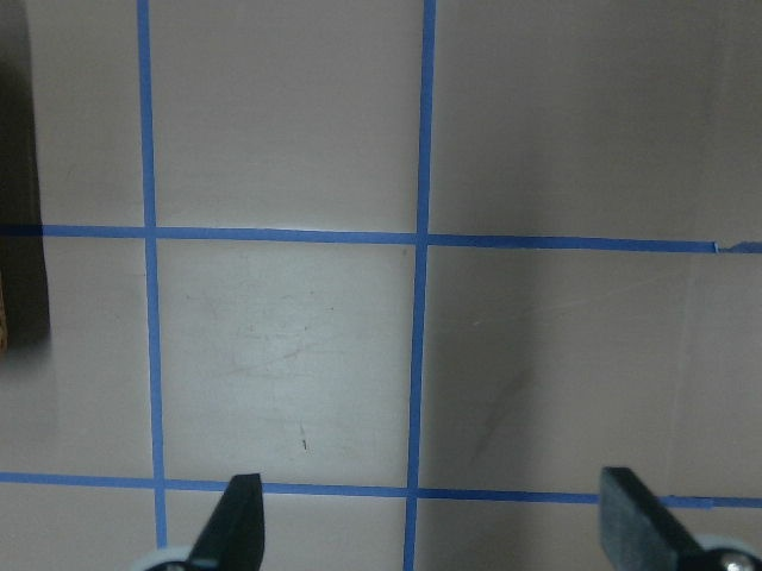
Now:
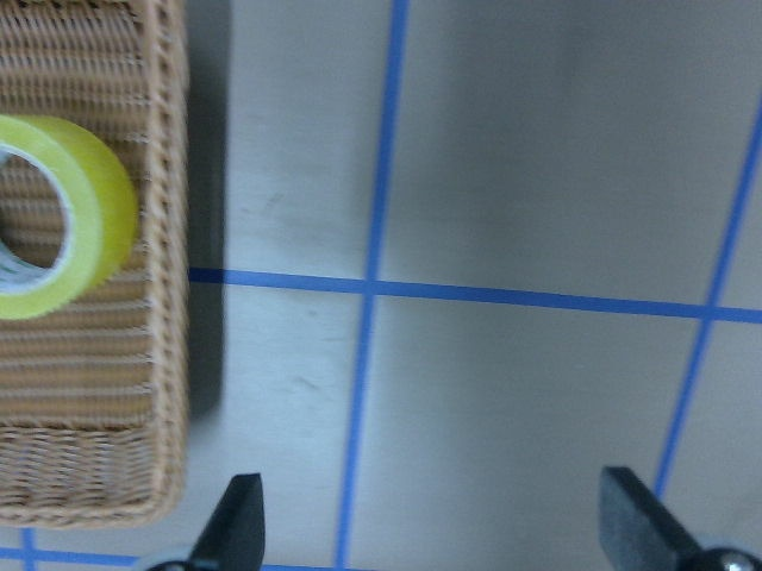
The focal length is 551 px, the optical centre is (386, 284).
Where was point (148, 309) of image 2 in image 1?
out of view
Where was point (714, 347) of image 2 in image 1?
[432, 268]
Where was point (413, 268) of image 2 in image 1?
[180, 215]
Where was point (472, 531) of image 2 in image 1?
[259, 441]
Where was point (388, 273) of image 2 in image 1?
[162, 220]
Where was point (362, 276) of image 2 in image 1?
[143, 225]
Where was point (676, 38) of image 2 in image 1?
[350, 27]
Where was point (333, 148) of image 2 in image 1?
[110, 127]
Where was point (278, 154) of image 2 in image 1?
[71, 134]
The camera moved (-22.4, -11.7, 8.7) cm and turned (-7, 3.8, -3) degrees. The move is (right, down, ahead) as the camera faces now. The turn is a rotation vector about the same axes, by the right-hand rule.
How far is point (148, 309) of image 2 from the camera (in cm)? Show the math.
Match in image 1: out of view, so can't triangulate
Estimated depth ≈ 36.2 cm
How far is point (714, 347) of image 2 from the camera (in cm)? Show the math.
Match in image 1: (432, 268)
Lens distortion: small
Without the rotation = (432, 268) rotated by (7, -3.8, 3) degrees = (398, 202)
Shift in x = 398 - 714 = -316 px
Pixels from centre = 398 - 386 = 12 px
Depth = (focal length * move right - pixels from centre * move ahead) / shift = (551 * (-22.4) - 12 * 8.7) / (-316) = (-12342.4 - 104.4) / (-316) = -12446.8 / (-316) = 39.4 cm
